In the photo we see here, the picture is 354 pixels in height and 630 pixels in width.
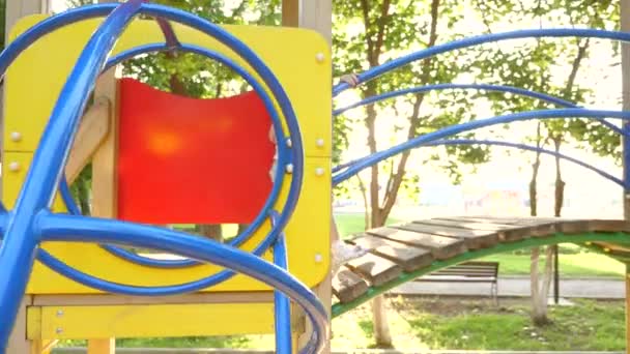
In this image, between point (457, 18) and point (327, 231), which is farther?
point (457, 18)

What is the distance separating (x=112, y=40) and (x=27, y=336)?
995 millimetres

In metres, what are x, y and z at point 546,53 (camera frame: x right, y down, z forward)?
(1.97, -1.05, 5.28)

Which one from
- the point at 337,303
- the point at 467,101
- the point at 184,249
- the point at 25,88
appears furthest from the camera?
the point at 467,101

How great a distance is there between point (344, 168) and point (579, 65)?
3756 mm

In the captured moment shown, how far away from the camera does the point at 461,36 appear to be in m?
5.54

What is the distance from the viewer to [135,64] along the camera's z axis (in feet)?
17.2

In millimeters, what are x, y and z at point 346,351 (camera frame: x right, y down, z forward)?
(261, 1442, 5129)

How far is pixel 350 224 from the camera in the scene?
22.4 m

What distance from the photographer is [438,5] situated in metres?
5.45

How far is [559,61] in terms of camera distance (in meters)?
5.49

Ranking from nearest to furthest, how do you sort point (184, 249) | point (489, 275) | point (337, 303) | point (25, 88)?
point (184, 249)
point (25, 88)
point (337, 303)
point (489, 275)

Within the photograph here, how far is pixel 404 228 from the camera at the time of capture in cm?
323

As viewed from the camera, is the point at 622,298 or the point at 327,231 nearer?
the point at 327,231

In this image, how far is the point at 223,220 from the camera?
1511 mm

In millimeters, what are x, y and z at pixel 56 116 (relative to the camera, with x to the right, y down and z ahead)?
(-215, -50, 517)

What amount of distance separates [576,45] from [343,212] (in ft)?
69.3

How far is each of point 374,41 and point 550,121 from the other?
5.59 ft

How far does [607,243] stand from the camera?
9.12 ft

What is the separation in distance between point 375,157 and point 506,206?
16158 mm

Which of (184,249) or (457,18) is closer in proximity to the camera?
(184,249)

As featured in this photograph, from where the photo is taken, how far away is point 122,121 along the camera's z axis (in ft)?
4.89

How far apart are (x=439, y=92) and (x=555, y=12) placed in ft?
3.90
